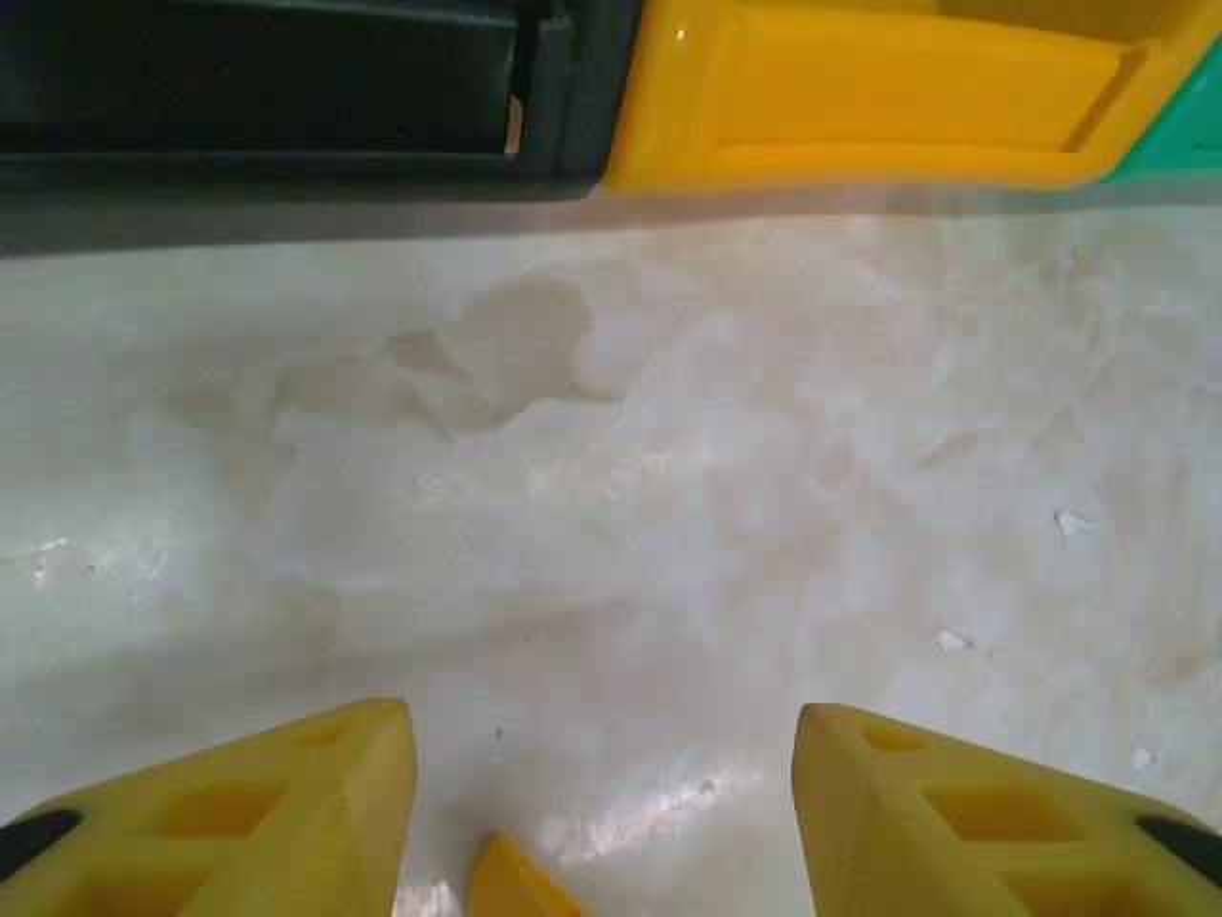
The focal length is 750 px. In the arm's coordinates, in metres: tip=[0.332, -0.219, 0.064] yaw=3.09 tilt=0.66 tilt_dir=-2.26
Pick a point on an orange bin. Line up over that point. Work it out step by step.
Orange bin: pixel (1028, 94)
Spot straight below the gripper: (489, 665)
Offset right in the picture ≈ 0.088 m
Offset up in the picture ≈ 0.107 m
Picture right, in the arm's axes = (cos(yaw), sin(yaw)) = (cos(3.09), sin(3.09)) = (-0.999, 0.052)
Picture up, in the arm's axes = (-sin(yaw), cos(yaw)) = (-0.052, -0.999)
Move = offset right × picture right + offset up × picture up = 0.088 × (-0.999, 0.052) + 0.107 × (-0.052, -0.999) = (-0.093, -0.102) m
Goal = tip + move = (0.332, -0.219) + (-0.093, -0.102) = (0.239, -0.321) m
Distance to move = √((-0.093)² + (-0.102)²) = 0.138 m
Lined up already (within 0.02 m)? 0.138 ≥ 0.02, so no
